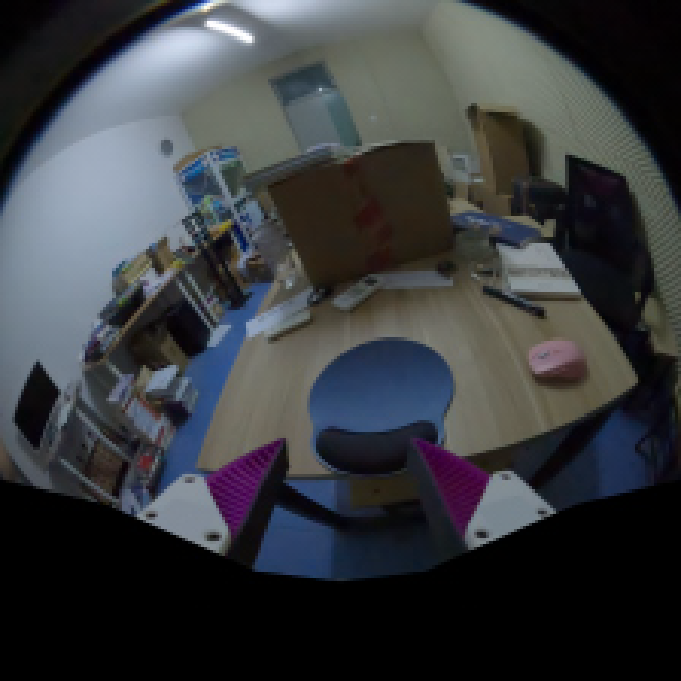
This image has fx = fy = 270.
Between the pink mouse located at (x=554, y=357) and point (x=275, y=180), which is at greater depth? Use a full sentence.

Of the pink mouse located at (x=554, y=357) and point (x=275, y=180), the camera is farther from point (x=275, y=180).

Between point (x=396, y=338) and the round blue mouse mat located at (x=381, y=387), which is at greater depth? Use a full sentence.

Of point (x=396, y=338) and the round blue mouse mat located at (x=381, y=387), the camera is farther from point (x=396, y=338).

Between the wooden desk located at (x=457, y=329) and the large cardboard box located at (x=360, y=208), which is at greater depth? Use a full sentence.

Of the wooden desk located at (x=457, y=329) and the large cardboard box located at (x=360, y=208), the camera is farther from the large cardboard box.

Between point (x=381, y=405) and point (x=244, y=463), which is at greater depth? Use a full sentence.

Of point (x=381, y=405) and point (x=244, y=463), the camera is farther from point (x=381, y=405).

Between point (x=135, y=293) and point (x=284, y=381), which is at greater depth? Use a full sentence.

Of point (x=135, y=293) and point (x=284, y=381), the camera is farther from point (x=135, y=293).

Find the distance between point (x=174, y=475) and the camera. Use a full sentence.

The camera's distance to point (x=174, y=475) comes out to 1.191 meters.

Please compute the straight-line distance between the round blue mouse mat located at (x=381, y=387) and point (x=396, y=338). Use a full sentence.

The straight-line distance between the round blue mouse mat located at (x=381, y=387) and point (x=396, y=338) is 0.108 meters.

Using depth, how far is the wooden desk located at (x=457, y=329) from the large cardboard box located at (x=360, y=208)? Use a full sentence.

Going straight from the wooden desk located at (x=457, y=329) to the large cardboard box located at (x=360, y=208) covers 0.361 meters.

